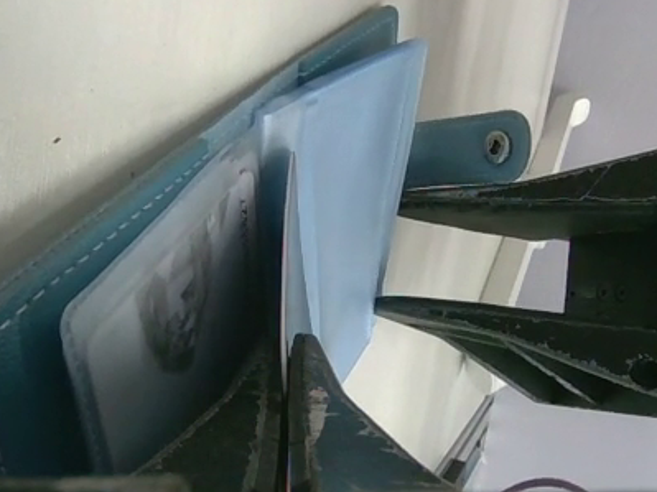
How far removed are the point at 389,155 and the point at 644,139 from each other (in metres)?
0.570

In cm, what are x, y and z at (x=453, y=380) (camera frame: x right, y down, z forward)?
(8.1, 8.8, 46.6)

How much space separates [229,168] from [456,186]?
114 millimetres

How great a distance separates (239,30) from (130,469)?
0.260ft

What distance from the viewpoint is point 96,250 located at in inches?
3.83

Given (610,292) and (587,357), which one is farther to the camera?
(610,292)

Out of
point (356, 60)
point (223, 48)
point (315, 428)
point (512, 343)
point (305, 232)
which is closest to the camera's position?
point (315, 428)

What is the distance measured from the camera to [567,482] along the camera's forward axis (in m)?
0.736

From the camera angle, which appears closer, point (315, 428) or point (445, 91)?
point (315, 428)

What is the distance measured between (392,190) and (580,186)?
0.183 feet

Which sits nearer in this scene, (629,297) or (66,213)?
(66,213)

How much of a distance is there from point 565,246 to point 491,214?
520mm

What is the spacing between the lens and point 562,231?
240 millimetres

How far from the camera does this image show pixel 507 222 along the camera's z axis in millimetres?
231

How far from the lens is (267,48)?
14.3 centimetres

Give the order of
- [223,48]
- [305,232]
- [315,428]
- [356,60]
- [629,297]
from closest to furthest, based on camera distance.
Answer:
[315,428] → [223,48] → [305,232] → [356,60] → [629,297]

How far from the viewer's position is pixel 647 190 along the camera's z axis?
204mm

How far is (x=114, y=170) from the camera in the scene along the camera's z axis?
0.347ft

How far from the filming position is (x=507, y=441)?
0.757 metres

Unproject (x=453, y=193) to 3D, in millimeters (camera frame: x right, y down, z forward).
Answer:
(38, -16, 220)

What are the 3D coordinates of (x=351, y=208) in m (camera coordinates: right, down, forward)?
(0.006, -0.010, 0.183)

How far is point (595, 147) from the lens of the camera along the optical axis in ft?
2.310

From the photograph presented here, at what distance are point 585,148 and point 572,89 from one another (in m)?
0.059
